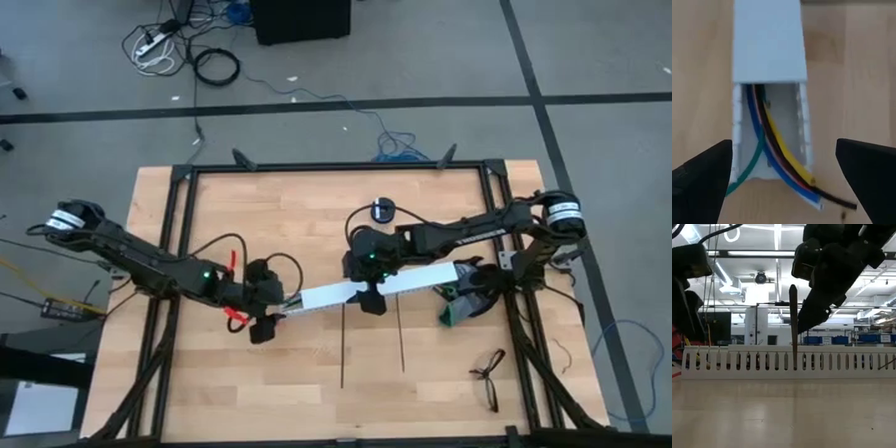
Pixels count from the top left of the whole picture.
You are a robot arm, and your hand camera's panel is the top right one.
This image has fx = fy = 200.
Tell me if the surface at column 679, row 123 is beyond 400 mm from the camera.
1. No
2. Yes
1
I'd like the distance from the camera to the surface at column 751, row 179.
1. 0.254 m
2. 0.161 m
2
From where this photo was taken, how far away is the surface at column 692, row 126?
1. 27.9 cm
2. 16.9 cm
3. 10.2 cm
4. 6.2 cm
2
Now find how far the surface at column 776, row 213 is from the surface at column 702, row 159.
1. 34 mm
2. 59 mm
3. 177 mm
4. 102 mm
4
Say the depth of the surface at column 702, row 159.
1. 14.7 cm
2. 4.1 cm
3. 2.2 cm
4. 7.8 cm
4
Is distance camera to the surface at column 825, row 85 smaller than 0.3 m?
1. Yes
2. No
1
